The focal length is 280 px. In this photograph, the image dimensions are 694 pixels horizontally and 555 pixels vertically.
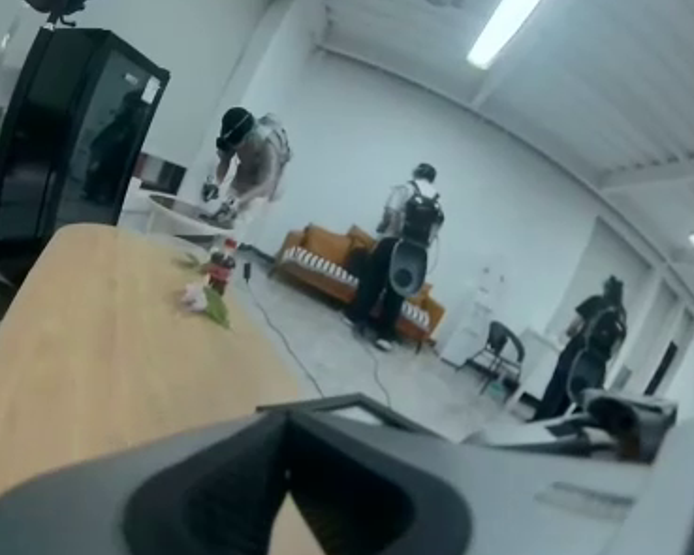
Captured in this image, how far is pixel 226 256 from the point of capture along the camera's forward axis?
0.613 m

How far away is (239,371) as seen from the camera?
45.9 centimetres

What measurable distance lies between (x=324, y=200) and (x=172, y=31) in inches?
89.42

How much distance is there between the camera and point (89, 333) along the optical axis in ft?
1.004

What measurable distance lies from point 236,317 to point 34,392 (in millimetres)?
470

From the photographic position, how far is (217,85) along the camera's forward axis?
1.968 meters

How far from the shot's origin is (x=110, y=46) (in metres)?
0.566

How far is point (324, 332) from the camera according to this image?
86.54 inches

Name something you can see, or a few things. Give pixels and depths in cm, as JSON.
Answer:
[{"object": "counter", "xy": [96, 362], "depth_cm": 27.6}]

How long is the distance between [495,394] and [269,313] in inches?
109.90

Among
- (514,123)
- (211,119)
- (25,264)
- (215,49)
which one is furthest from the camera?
(514,123)

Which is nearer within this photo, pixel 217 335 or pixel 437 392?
pixel 217 335

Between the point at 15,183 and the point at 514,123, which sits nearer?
the point at 15,183

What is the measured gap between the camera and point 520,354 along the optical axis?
2985mm

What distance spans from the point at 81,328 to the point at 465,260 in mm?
3547

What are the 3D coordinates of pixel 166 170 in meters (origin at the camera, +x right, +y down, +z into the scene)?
(-1.521, -0.950, 2.022)

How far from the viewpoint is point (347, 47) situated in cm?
289.5

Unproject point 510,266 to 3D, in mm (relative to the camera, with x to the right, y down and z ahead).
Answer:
(1960, -125, 3330)
